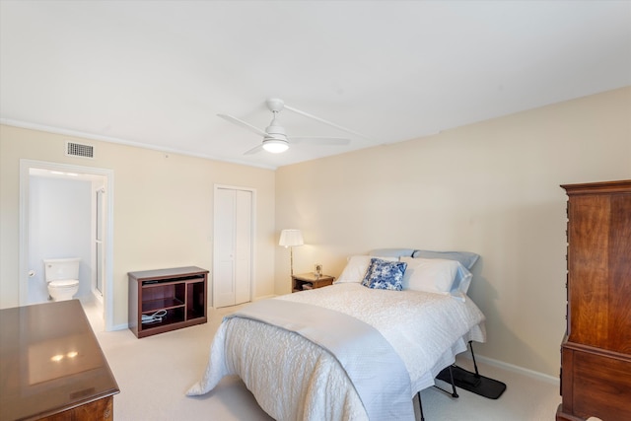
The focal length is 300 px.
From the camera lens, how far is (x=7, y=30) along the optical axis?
1.73 m

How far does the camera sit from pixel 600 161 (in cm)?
250

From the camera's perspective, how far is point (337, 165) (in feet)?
15.3

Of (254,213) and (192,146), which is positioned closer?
(192,146)

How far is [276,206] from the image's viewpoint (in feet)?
18.8

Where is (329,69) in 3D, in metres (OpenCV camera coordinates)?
(0.10, -1.00, 2.12)

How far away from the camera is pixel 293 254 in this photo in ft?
17.5

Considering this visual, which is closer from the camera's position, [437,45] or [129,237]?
[437,45]

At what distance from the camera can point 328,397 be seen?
165 cm

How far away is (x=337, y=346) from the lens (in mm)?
1734

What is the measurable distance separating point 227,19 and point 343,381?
207cm

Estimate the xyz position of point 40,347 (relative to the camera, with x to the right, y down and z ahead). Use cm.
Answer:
(-116, 58, 127)

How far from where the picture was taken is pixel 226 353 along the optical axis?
2432 millimetres

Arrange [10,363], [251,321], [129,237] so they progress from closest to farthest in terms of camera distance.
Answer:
1. [10,363]
2. [251,321]
3. [129,237]

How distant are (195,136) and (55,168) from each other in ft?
5.36

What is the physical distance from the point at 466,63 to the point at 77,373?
8.67 feet

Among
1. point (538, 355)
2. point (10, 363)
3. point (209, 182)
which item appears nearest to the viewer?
point (10, 363)

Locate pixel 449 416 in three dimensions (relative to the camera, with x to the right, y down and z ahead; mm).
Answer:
(991, 1529, 2223)

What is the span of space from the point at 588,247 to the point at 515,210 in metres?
1.24

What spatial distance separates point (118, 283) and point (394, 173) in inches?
153

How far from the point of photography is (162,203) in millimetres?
4324

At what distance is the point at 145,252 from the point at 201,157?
1.64 meters

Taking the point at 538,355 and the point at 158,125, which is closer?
the point at 538,355
